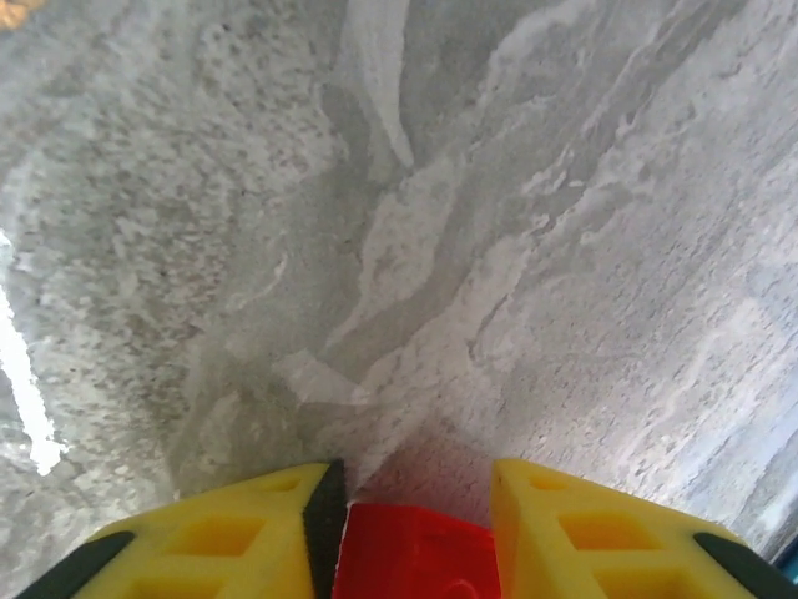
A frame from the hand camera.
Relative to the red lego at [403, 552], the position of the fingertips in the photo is higher.
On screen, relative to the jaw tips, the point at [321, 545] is lower.
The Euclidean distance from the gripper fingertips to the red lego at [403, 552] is 0.5 inches.
